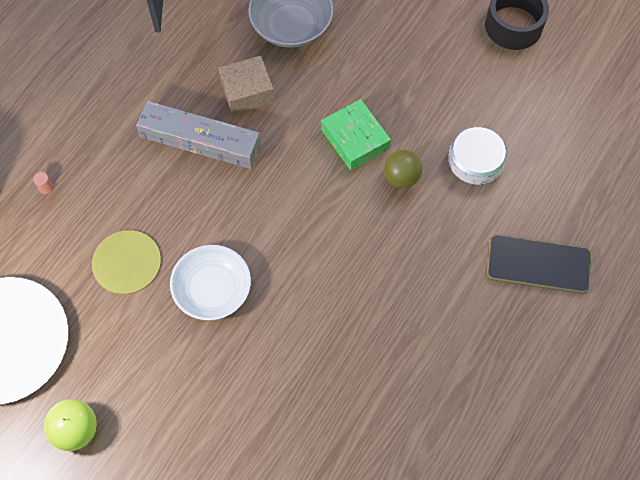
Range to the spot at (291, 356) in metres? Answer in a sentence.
It's about 1.27 m away.
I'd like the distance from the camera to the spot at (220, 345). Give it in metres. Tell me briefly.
Approximately 1.28 m.
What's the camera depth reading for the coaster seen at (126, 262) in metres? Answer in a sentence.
I'd say 1.33 m.
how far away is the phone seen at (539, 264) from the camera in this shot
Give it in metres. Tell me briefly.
1.32 m from the camera.
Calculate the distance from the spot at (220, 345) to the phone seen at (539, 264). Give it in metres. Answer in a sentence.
I get 0.47 m.
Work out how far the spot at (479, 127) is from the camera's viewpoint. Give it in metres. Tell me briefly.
Close to 1.38 m.
